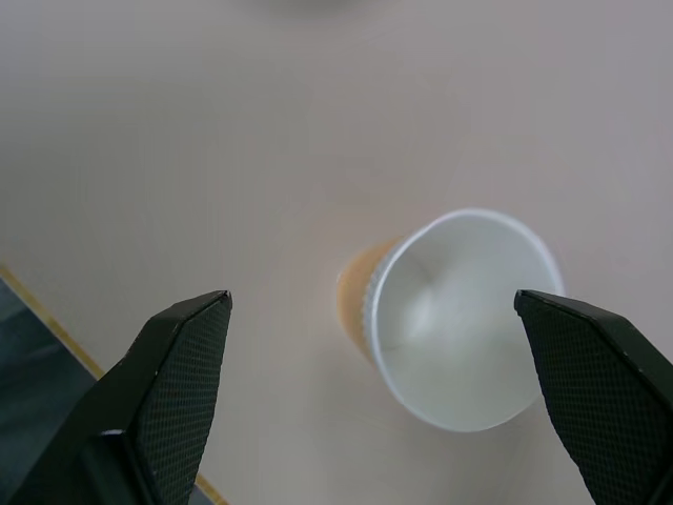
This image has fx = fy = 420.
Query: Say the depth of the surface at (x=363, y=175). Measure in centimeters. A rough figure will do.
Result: 22 centimeters
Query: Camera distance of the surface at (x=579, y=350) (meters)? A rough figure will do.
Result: 0.08 meters
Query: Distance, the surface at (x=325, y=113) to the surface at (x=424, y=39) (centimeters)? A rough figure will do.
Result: 7 centimeters
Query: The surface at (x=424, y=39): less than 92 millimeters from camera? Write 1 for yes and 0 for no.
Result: 0
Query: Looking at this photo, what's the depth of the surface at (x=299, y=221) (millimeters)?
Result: 212 millimeters
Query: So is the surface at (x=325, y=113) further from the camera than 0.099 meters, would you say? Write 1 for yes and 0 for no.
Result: 1
